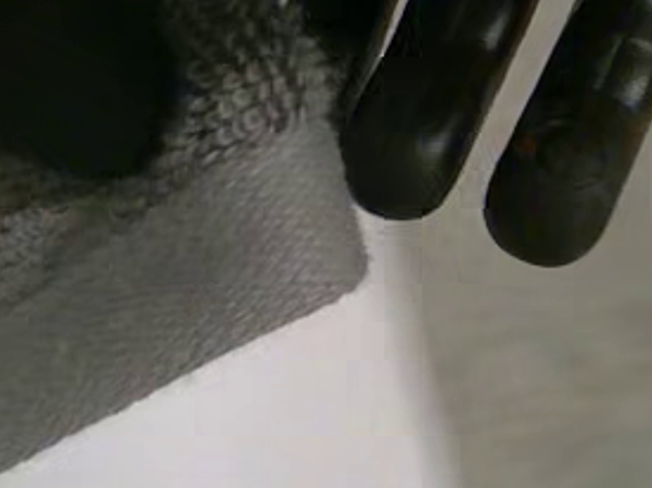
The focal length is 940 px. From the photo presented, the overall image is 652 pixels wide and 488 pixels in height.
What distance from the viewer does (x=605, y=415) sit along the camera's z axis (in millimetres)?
610

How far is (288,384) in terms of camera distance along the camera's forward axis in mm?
479

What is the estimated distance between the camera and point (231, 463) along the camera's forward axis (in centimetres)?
42.8

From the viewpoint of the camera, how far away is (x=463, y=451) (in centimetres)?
66.7

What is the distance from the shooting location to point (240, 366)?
0.448m
